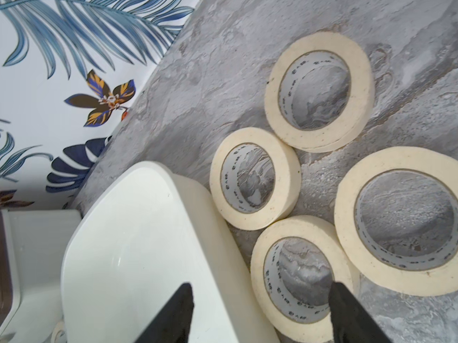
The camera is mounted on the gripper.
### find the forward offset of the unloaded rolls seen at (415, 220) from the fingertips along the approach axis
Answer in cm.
Close to 11.9 cm.

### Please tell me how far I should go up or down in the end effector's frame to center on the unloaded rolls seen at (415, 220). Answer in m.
For the arm to point straight at the unloaded rolls seen at (415, 220), its up/down shift in gripper coordinates is 0.060 m down.

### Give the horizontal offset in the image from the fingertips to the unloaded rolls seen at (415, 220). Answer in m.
For the unloaded rolls seen at (415, 220): 0.144 m to the right.

